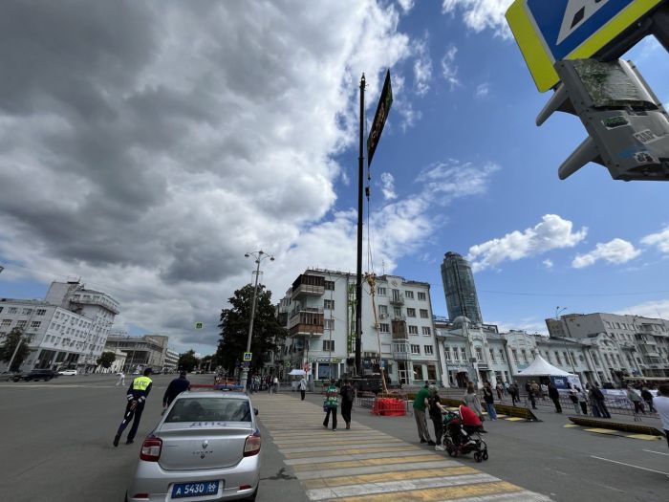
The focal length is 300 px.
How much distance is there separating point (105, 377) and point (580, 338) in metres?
98.1

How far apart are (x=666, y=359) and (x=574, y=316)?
74.7 ft

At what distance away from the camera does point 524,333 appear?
2088 inches

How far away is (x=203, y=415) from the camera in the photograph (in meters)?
5.01

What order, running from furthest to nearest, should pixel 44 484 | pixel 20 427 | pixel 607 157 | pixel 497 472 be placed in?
pixel 20 427 > pixel 497 472 > pixel 44 484 > pixel 607 157

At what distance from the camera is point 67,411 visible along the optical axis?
13.0 m

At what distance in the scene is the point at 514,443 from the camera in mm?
9586

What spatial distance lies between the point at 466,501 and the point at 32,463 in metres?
8.63

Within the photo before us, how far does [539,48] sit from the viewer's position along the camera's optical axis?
2.44 metres

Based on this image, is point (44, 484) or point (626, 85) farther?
point (44, 484)

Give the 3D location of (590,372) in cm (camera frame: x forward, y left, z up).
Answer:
(5722, -4807, -2282)

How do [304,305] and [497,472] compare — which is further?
[304,305]

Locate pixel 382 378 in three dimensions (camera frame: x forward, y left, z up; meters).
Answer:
(22.23, -3.53, -9.29)

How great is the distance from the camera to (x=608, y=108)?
1.91 meters

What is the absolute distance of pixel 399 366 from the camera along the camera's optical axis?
145 feet

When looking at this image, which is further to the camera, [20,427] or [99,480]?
[20,427]

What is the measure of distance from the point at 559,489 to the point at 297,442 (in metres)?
6.46

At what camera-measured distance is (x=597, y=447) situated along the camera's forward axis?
29.3 feet

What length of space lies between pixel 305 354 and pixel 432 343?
794 inches

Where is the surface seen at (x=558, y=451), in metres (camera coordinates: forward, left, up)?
(8.48, -6.25, -5.60)

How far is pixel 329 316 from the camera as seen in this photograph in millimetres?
43344

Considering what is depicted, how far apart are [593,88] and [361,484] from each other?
666cm

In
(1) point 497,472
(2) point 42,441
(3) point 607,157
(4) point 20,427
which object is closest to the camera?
(3) point 607,157
